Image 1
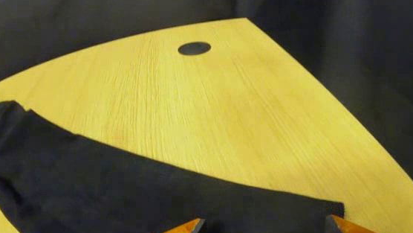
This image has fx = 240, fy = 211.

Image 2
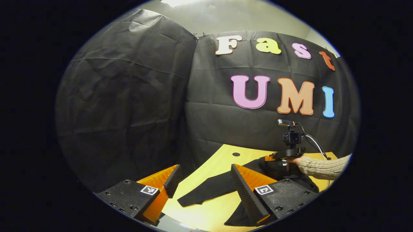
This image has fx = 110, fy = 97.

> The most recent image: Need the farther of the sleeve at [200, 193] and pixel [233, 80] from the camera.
Of the sleeve at [200, 193] and pixel [233, 80], the one farther from the camera is pixel [233, 80].
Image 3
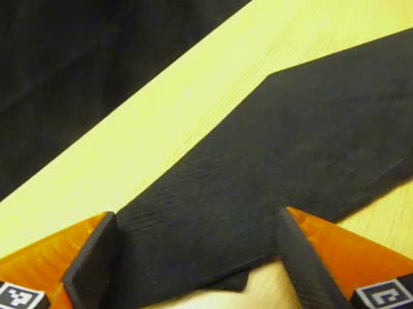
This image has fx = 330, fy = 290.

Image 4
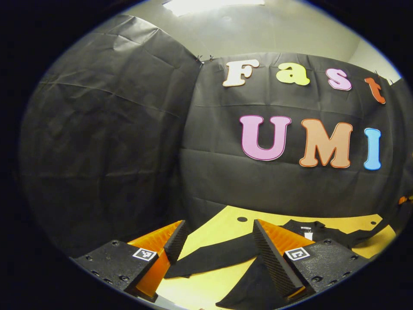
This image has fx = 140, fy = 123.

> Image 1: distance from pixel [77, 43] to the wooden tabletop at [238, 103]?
Measured point to point, pixel [77, 43] and the wooden tabletop at [238, 103] are 18.3 in apart.
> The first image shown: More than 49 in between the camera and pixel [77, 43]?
No.
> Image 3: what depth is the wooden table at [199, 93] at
The scene depth at the wooden table at [199, 93] is 8.4 in.
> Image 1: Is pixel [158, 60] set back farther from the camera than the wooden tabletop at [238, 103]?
Yes.
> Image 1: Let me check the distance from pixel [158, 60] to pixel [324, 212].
The 3D distance between pixel [158, 60] and pixel [324, 212] comes to 12.4 in.
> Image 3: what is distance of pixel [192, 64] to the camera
Relative to the camera, pixel [192, 64] sits at a depth of 9.4 in.
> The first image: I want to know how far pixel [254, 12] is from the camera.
Pixel [254, 12] appears at a camera distance of 22.3 in.
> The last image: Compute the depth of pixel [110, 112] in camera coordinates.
The distance between the camera and pixel [110, 112] comes out to 18.6 in.
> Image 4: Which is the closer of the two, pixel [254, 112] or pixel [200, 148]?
Of pixel [254, 112] and pixel [200, 148], nearest the camera position is pixel [254, 112].
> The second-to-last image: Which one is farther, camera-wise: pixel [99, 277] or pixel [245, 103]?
Seen from the camera, of pixel [99, 277] and pixel [245, 103] the further one is pixel [245, 103].
